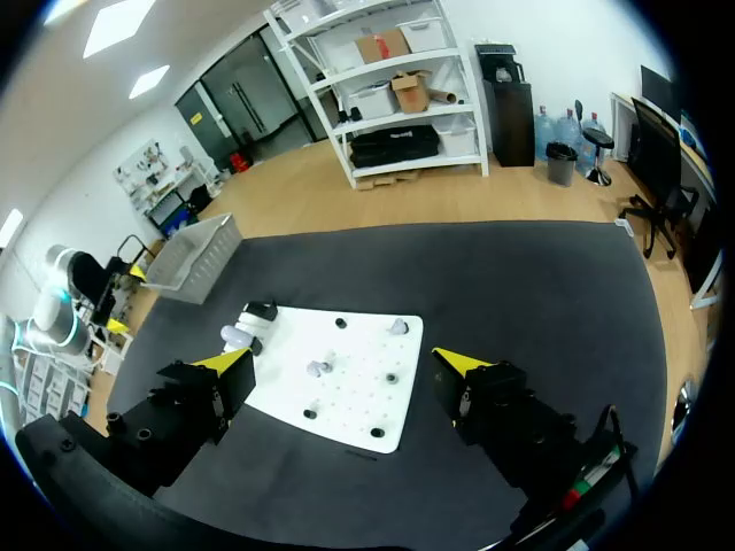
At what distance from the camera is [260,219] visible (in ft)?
7.88

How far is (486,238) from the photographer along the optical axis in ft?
1.04

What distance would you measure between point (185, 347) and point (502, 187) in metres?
1.91

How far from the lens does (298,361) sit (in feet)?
0.96

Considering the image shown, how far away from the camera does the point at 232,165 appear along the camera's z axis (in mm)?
4022

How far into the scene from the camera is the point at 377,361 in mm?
260

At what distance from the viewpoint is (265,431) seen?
244 mm

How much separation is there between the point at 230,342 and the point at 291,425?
14.3 centimetres

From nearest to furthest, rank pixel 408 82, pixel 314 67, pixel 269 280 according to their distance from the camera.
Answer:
pixel 269 280 < pixel 408 82 < pixel 314 67

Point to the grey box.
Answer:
[196,256]

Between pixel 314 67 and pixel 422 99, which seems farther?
pixel 314 67

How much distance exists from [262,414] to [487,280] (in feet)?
1.11

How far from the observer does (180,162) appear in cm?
319.5

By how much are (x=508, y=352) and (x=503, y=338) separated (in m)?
0.02

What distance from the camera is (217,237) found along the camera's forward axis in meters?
0.51

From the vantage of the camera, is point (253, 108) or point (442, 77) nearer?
point (442, 77)

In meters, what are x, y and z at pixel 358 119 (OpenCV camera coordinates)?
(0.056, -1.156, 1.644)

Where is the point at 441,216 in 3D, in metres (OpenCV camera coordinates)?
(0.579, -0.335, 1.474)
